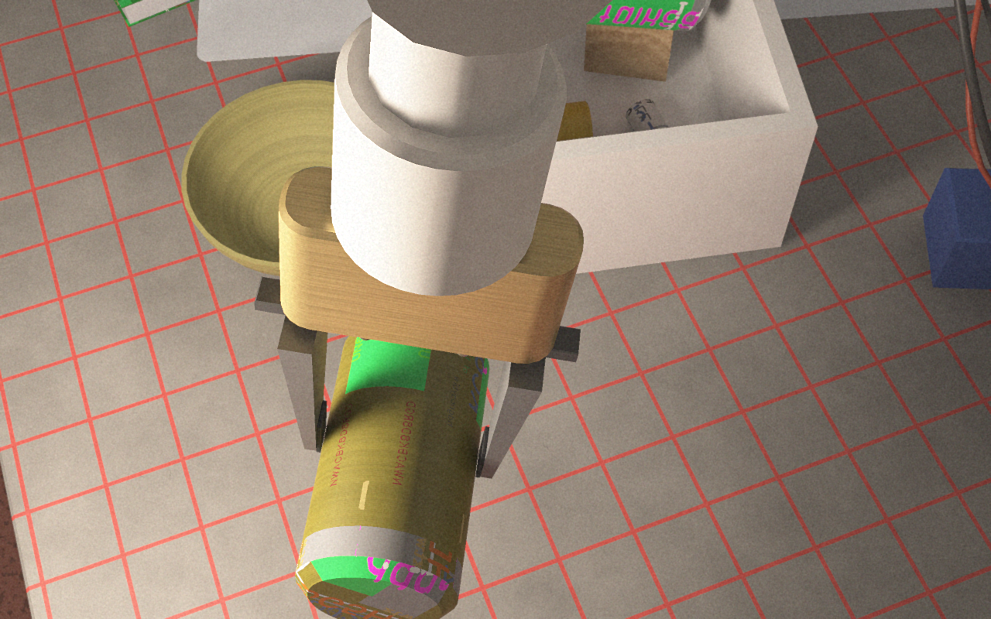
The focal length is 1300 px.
Q: For the jar at (394, 483) and the point at (238, 165), whose distance to the camera is larger?
A: the point at (238, 165)
Q: How far does the jar at (394, 483) sit from the point at (988, 37)?
A: roughly 619 millimeters
Q: Guess how far the point at (510, 391) is from the lens.
A: roughly 454 millimeters
Q: At what distance from the camera does the point at (988, 37) appear?
A: roughly 914 millimeters
Q: Which one is closer up, the point at (521, 326) or the point at (358, 215)?
A: the point at (358, 215)
